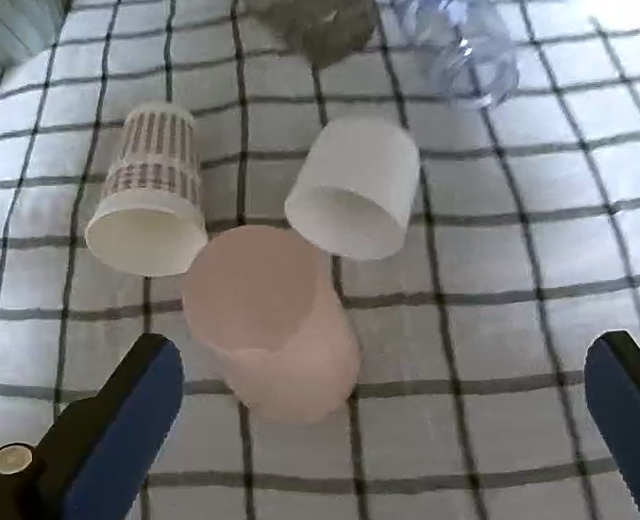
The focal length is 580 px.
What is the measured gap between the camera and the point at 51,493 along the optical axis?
7.3 cm

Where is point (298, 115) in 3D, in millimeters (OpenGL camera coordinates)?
(-16, 104, -411)

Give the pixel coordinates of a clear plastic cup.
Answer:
(453,39)

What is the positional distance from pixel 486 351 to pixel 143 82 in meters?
0.34

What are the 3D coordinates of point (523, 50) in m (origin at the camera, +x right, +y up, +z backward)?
(0.160, 0.163, -0.417)

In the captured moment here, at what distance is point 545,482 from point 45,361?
0.31 m

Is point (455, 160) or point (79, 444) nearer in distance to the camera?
point (79, 444)

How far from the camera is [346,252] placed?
35.1 cm

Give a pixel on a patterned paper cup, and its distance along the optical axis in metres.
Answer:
(148, 194), 0.312 metres

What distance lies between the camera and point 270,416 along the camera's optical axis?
12.44 inches

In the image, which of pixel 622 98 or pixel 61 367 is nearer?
pixel 61 367

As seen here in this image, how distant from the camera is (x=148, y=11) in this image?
1.622 ft

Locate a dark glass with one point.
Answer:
(309, 6)

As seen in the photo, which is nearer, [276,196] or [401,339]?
[401,339]

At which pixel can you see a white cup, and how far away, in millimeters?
[356,190], 298 millimeters

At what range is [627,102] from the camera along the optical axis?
0.38 metres

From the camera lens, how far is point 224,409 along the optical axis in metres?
0.32

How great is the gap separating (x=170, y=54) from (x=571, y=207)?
1.123 ft

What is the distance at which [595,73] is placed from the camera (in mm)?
398

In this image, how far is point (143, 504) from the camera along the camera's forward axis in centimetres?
30.0

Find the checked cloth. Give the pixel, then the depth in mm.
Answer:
(562, 213), 349 mm

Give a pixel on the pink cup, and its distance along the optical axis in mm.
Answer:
(276, 322), 228 mm

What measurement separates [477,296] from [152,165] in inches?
8.03
